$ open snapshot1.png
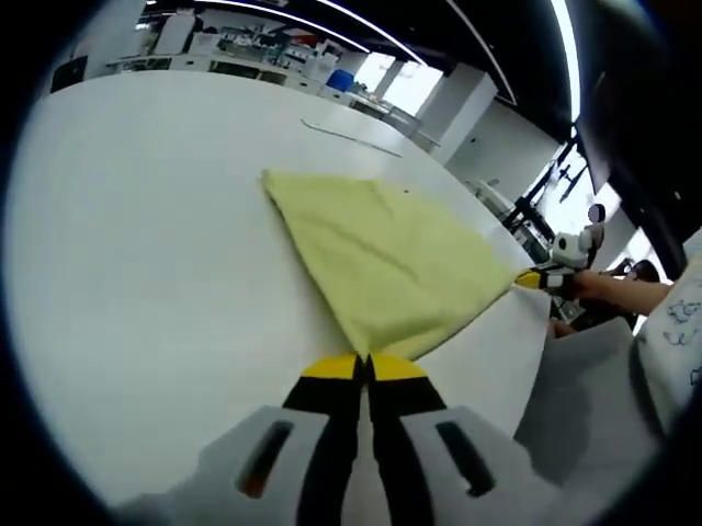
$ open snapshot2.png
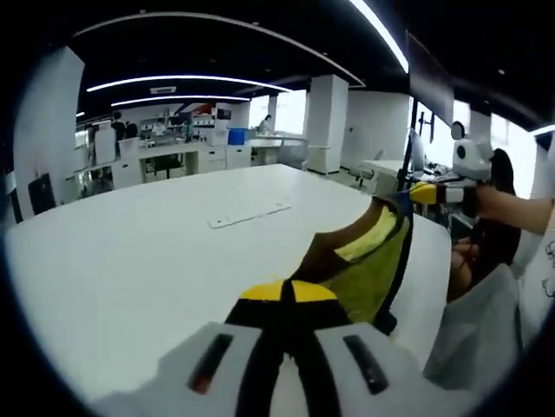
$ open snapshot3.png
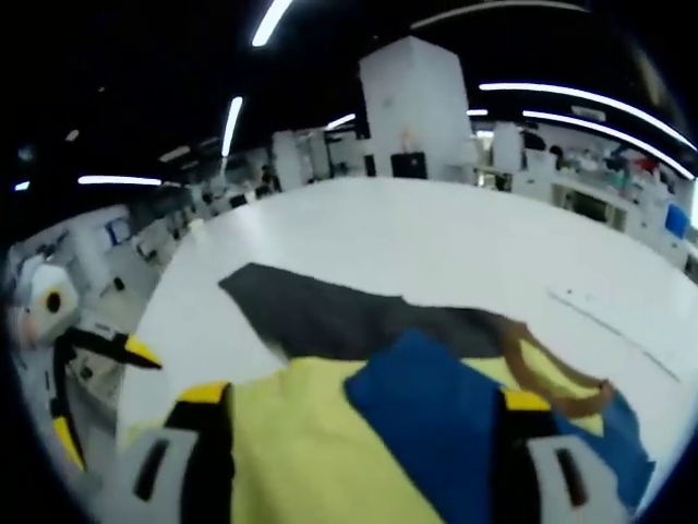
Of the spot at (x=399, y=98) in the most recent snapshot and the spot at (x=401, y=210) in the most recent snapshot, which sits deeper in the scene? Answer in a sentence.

Between the spot at (x=399, y=98) in the most recent snapshot and the spot at (x=401, y=210) in the most recent snapshot, the greater distance from the camera belongs to the spot at (x=399, y=98) in the most recent snapshot.

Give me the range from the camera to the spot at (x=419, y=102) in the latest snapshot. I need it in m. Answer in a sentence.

From the lens, the spot at (x=419, y=102) in the latest snapshot is about 1.896 meters away.

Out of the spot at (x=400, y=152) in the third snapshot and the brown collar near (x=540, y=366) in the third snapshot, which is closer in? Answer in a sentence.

Looking at the spot at (x=400, y=152) in the third snapshot and the brown collar near (x=540, y=366) in the third snapshot, what sits nearer the lens is the brown collar near (x=540, y=366) in the third snapshot.

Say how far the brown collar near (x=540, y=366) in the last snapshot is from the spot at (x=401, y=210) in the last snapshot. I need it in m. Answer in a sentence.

Between the brown collar near (x=540, y=366) in the last snapshot and the spot at (x=401, y=210) in the last snapshot, the distance is 0.547 meters.

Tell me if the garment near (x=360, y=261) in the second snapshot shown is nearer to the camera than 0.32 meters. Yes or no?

yes

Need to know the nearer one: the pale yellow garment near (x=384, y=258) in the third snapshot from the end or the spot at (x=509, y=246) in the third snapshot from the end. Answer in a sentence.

Comparing how far the pale yellow garment near (x=384, y=258) in the third snapshot from the end and the spot at (x=509, y=246) in the third snapshot from the end are from the camera, the nearer is the pale yellow garment near (x=384, y=258) in the third snapshot from the end.

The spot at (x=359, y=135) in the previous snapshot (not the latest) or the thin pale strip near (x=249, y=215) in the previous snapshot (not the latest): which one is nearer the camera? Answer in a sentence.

Between the spot at (x=359, y=135) in the previous snapshot (not the latest) and the thin pale strip near (x=249, y=215) in the previous snapshot (not the latest), the one more in the foreground is the thin pale strip near (x=249, y=215) in the previous snapshot (not the latest).

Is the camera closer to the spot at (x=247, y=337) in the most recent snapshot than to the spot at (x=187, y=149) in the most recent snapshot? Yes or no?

yes

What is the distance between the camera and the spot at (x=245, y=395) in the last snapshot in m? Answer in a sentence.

Seen from the camera, the spot at (x=245, y=395) in the last snapshot lies at a depth of 0.177 meters.

